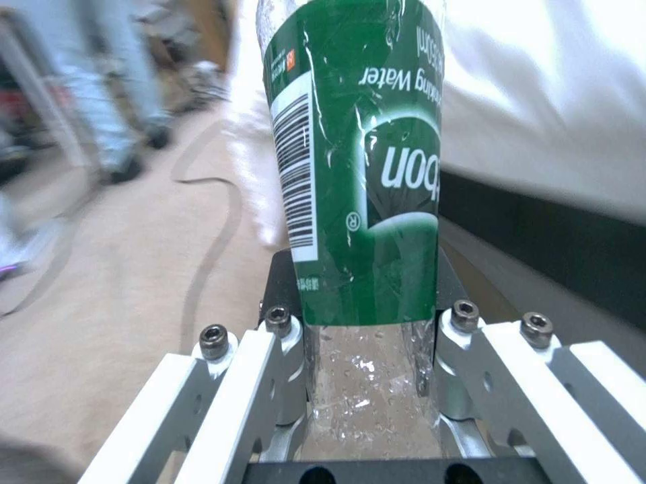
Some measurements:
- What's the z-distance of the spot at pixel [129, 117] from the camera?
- 1.73 metres
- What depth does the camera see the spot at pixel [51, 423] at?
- 0.81 metres
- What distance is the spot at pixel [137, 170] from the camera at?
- 1.75 metres
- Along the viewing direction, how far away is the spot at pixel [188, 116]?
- 2.09 metres
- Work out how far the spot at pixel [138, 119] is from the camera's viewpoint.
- 1.74 metres
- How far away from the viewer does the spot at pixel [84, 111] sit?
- 1.41 metres
